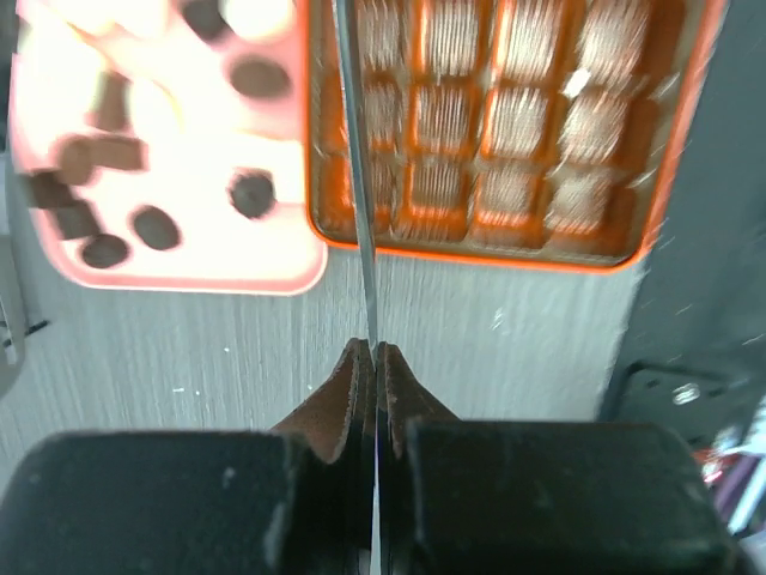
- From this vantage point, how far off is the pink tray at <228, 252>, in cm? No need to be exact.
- 34 cm
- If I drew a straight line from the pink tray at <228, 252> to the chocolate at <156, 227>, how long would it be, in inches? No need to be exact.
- 2 in
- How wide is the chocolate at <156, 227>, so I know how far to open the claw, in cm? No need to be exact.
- 4 cm
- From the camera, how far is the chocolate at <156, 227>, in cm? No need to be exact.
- 33 cm
